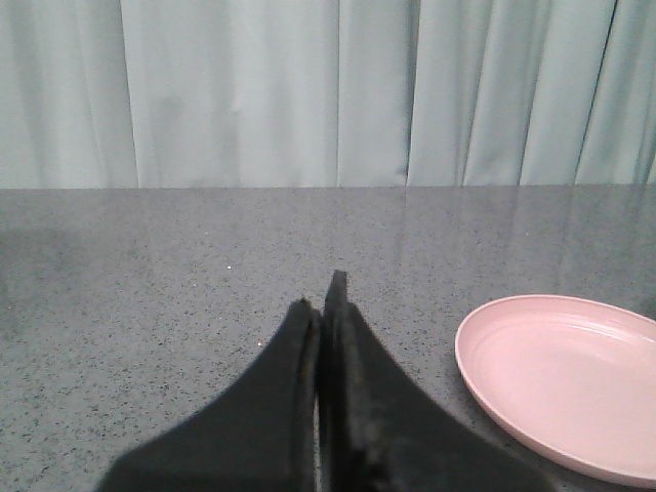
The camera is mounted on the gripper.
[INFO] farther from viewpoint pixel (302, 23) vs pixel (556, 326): Pixel (302, 23)
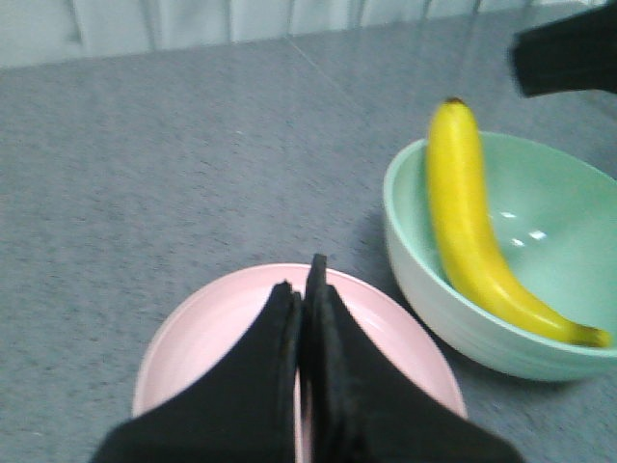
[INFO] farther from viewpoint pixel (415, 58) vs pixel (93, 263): Pixel (415, 58)
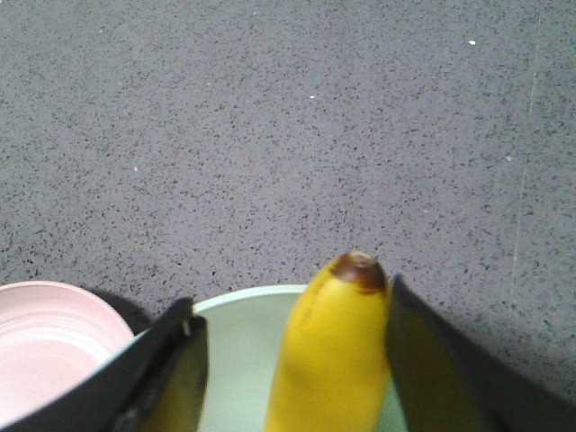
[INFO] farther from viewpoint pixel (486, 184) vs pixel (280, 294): Pixel (486, 184)
